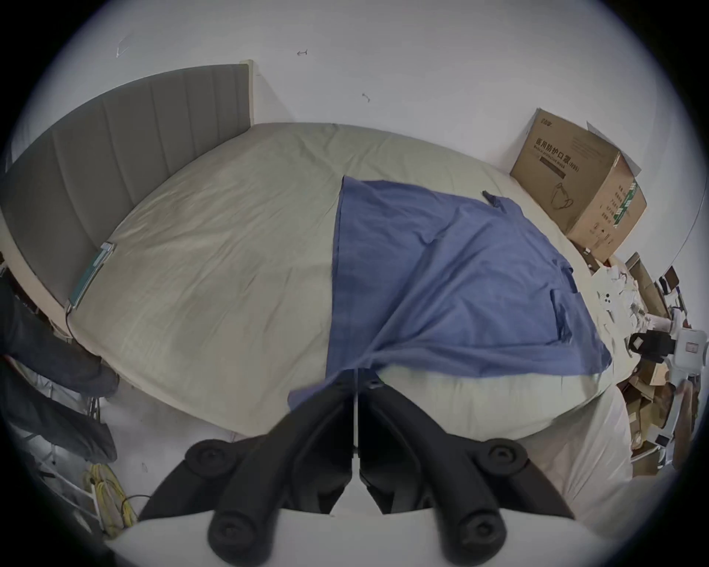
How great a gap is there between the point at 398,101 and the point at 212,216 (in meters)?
1.000

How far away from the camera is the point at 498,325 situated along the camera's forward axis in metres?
0.253

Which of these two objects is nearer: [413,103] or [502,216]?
[502,216]

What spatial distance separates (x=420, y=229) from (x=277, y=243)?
238 mm

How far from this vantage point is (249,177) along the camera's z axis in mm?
408

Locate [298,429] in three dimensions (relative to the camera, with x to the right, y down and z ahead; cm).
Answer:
(-1.9, 5.1, 6.0)

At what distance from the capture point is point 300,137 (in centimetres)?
63.8

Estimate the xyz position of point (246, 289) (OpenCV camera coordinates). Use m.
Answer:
(-0.133, 0.006, 0.235)

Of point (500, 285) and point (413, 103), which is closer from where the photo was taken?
point (500, 285)

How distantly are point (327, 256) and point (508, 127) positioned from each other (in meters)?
1.293

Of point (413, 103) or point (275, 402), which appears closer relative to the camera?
point (275, 402)

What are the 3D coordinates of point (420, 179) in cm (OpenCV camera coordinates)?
(17.5, -28.0, 50.2)

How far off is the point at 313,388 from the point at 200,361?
12.6 centimetres

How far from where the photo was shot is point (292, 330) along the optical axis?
0.214m

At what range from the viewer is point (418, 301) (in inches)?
10.11

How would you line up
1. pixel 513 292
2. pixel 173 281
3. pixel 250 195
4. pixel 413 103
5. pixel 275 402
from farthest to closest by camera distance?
pixel 413 103 > pixel 250 195 > pixel 513 292 > pixel 173 281 > pixel 275 402

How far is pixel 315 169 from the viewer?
1.488ft

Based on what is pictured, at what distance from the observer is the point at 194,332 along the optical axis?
0.625 feet

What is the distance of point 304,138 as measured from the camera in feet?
2.064

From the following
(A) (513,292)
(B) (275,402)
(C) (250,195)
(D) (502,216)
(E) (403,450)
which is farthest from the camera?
(D) (502,216)

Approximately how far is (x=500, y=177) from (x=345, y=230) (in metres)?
0.979

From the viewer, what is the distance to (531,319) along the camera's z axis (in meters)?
0.268

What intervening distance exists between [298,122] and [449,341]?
117.4 cm
